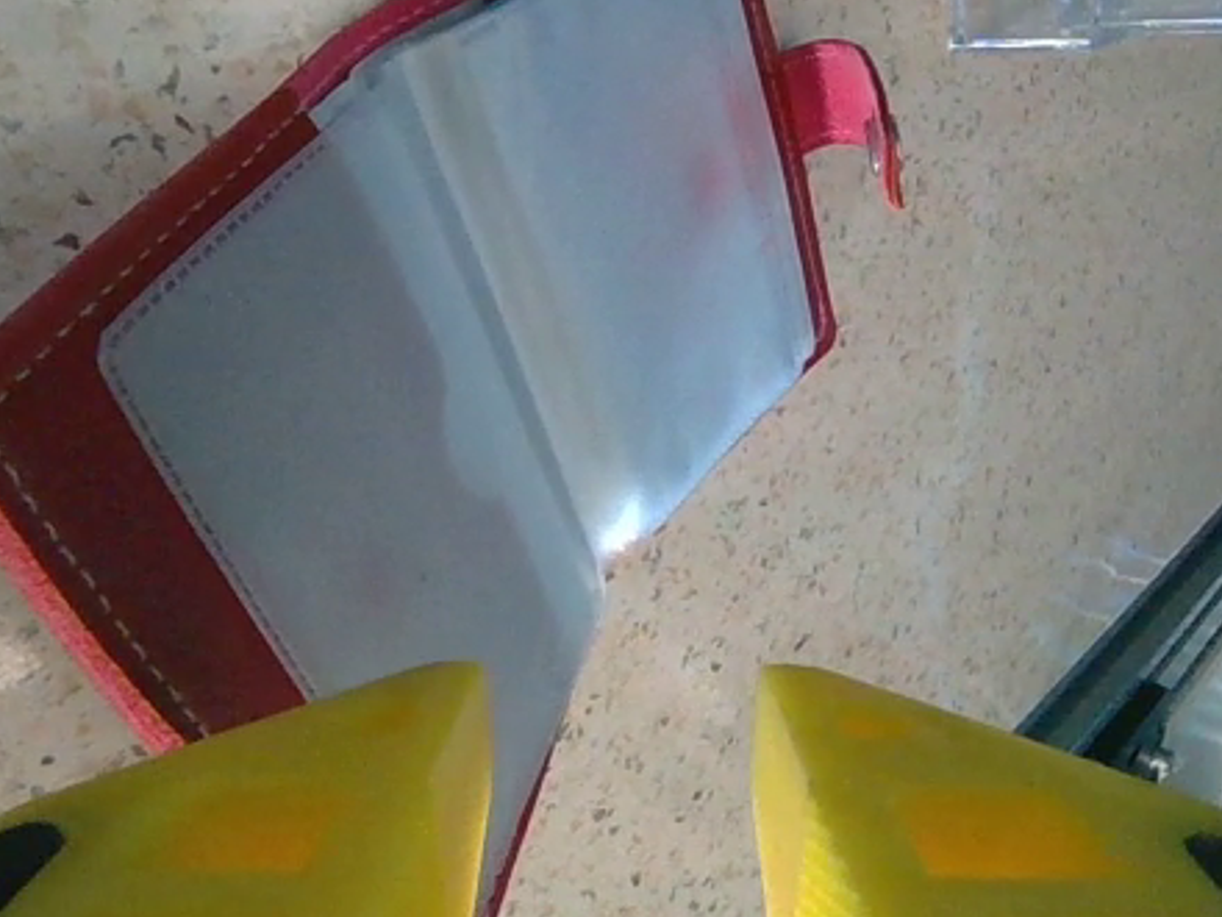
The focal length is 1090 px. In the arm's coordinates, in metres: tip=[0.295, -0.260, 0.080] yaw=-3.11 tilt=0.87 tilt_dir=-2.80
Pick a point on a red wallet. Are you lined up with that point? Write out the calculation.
Red wallet: at (226, 448)
Where the gripper would land if lowered vertically: (332, 564)
Offset right in the picture: about -0.012 m
Offset up in the picture: about 0.017 m
Picture right, in the arm's axes = (cos(yaw), sin(yaw)) = (cos(-3.11), sin(-3.11)) = (-1.000, -0.032)
Picture up, in the arm's axes = (-sin(yaw), cos(yaw)) = (0.032, -1.000)
Move = offset right * picture right + offset up * picture up = -0.012 * (-1.000, -0.032) + 0.017 * (0.032, -1.000) = (0.013, -0.017) m
Goal = tip + move = (0.295, -0.260) + (0.013, -0.017) = (0.308, -0.277) m
Distance to move = sqrt(0.013^2 + (-0.017)^2) = 0.021 m
Lined up (within 0.02 m)? 0.021 >= 0.02, so no
